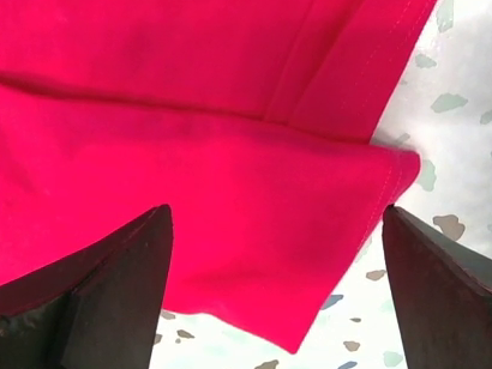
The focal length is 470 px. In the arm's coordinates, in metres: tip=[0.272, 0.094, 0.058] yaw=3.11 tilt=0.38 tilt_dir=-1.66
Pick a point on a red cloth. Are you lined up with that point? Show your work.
Red cloth: pixel (120, 41)
Going straight down, the gripper lands at: (275, 155)
Offset right in the image ≈ -0.054 m
Offset up in the image ≈ 0.045 m
Image right, in the arm's axes = (cos(yaw), sin(yaw)) = (cos(3.11), sin(3.11)) = (-1.000, 0.032)
Image up, in the arm's axes = (-sin(yaw), cos(yaw)) = (-0.032, -1.000)
Move = offset right * image right + offset up * image up = -0.054 * (-1.000, 0.032) + 0.045 * (-0.032, -1.000) = (0.053, -0.047) m
New position = tip + move = (0.272, 0.094) + (0.053, -0.047) = (0.325, 0.047) m
Distance to move = sqrt(0.053^2 + (-0.047)^2) = 0.071 m
Lined up (within 0.02 m)? 0.071 >= 0.02, so no
